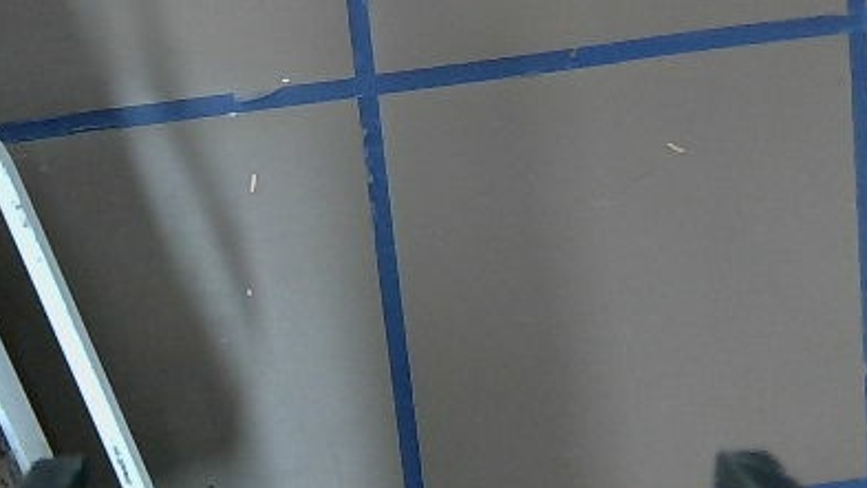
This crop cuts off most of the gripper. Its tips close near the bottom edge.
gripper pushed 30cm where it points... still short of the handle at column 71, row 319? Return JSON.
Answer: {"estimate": false}
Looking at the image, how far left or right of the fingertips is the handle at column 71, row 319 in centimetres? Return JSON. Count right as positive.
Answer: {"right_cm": -10.0}
